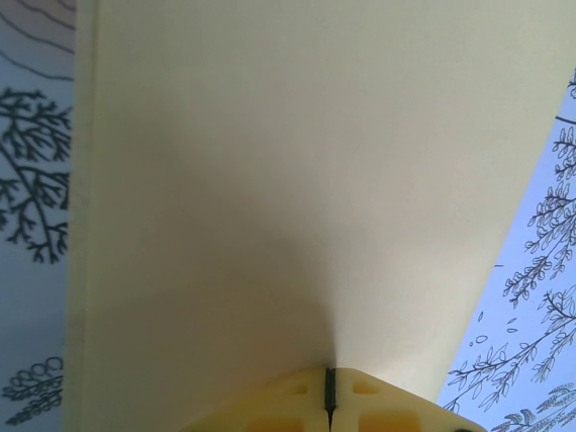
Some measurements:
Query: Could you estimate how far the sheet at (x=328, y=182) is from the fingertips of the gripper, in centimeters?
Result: The fingertips are 5.0 cm from the sheet at (x=328, y=182).
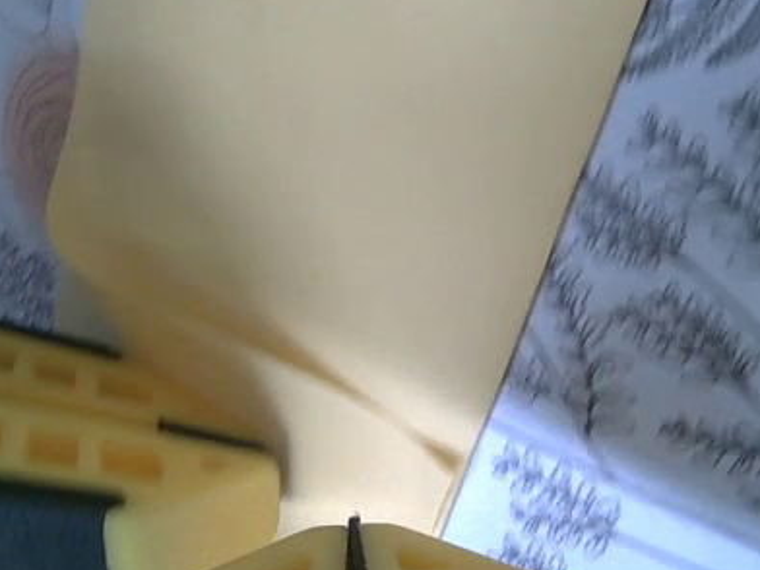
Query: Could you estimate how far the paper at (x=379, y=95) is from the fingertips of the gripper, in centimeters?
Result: The fingertips are 6.3 cm from the paper at (x=379, y=95).
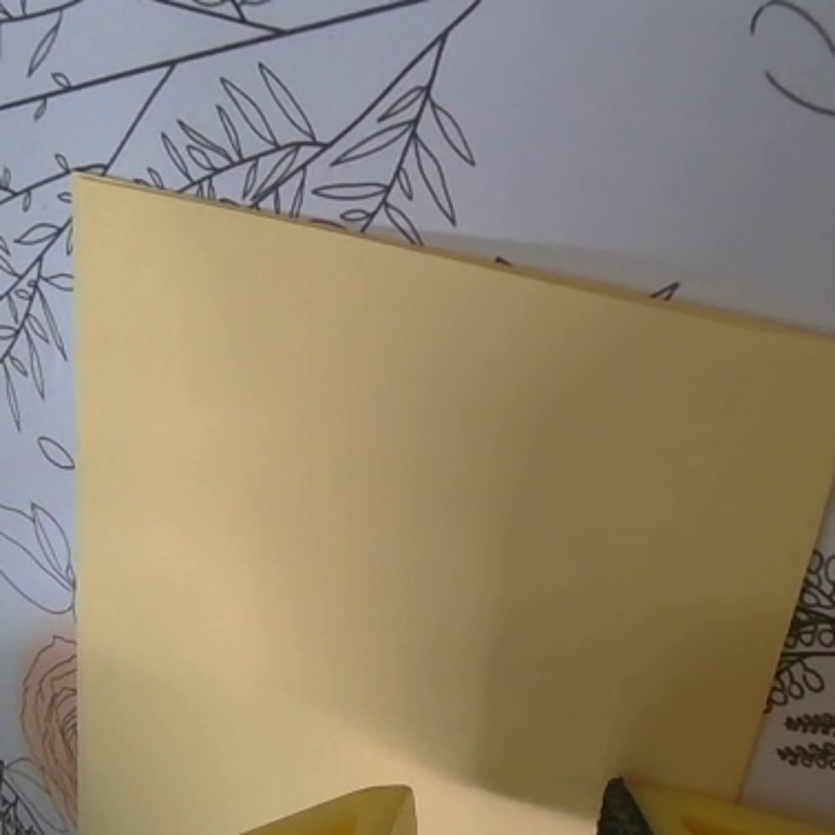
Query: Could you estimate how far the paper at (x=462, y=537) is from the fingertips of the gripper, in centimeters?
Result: The fingertips are 3.1 cm from the paper at (x=462, y=537).
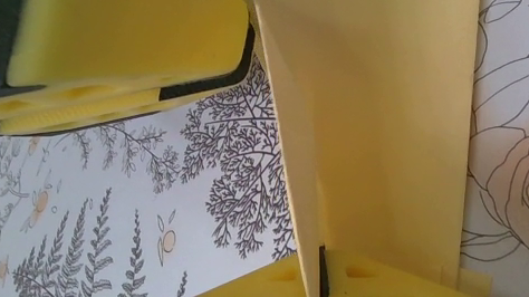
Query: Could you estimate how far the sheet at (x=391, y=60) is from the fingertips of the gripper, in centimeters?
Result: The fingertips are 5.5 cm from the sheet at (x=391, y=60).
